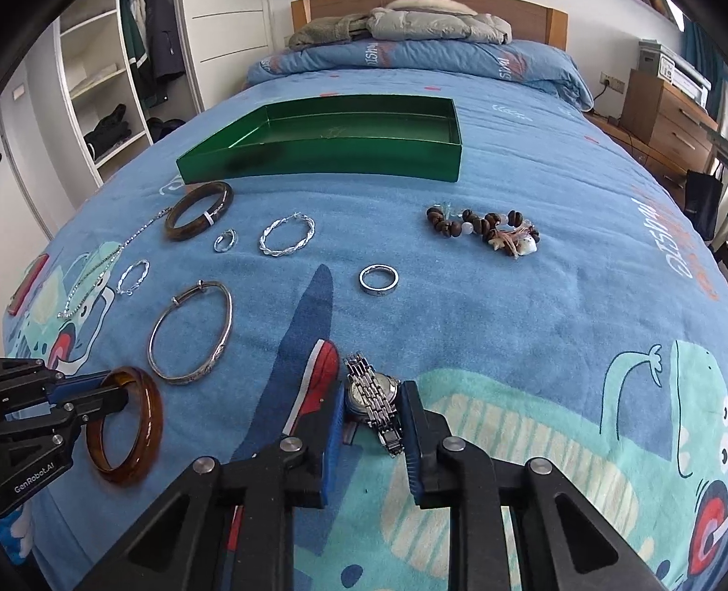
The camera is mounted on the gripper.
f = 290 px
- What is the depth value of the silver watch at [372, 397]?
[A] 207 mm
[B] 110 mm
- [B]
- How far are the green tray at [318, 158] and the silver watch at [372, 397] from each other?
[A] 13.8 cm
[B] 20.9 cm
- [B]
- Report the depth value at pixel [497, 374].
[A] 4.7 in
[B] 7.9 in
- [A]
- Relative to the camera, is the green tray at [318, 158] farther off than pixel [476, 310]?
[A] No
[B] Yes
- [B]
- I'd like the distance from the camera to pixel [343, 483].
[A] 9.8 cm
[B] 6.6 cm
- [A]
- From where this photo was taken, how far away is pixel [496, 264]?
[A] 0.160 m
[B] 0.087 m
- [A]
